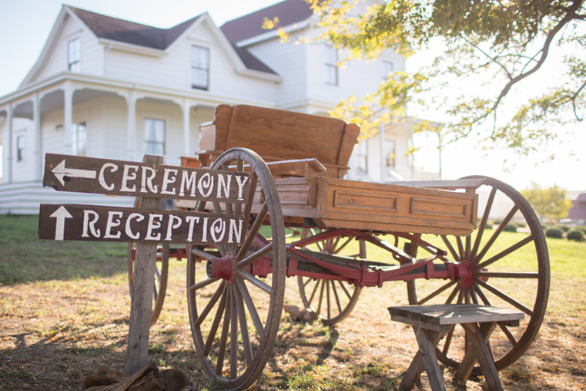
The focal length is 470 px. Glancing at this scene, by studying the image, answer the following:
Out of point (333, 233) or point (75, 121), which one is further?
point (75, 121)

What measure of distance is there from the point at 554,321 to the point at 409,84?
475 cm

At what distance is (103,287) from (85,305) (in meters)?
1.21

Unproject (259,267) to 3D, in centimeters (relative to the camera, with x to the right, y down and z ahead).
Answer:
(-24, 53, 340)

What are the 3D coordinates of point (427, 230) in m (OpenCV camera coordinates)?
(1.09, 0.29, 3.85)

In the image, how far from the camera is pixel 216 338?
4.85m

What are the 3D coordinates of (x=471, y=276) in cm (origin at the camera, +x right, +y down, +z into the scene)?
(170, 77, 452)

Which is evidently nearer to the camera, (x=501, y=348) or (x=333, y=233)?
(x=333, y=233)

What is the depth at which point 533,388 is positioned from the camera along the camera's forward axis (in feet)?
12.8

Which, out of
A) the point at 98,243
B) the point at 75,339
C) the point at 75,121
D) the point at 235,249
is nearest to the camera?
the point at 235,249

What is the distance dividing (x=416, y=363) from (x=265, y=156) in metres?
2.49

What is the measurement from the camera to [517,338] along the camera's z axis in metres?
5.47

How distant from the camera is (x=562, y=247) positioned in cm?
1354

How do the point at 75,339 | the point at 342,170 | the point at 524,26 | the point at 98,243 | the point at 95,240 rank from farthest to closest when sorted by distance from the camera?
the point at 98,243, the point at 524,26, the point at 342,170, the point at 75,339, the point at 95,240

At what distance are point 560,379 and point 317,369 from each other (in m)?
2.07

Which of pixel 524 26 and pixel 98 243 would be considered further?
pixel 98 243

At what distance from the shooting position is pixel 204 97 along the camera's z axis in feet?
60.8

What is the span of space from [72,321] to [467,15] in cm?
637

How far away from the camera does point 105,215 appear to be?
2.73 metres

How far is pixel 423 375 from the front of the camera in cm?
418

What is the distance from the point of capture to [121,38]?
1738cm

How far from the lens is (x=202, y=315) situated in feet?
12.7

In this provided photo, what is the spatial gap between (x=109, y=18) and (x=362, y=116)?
1368 centimetres
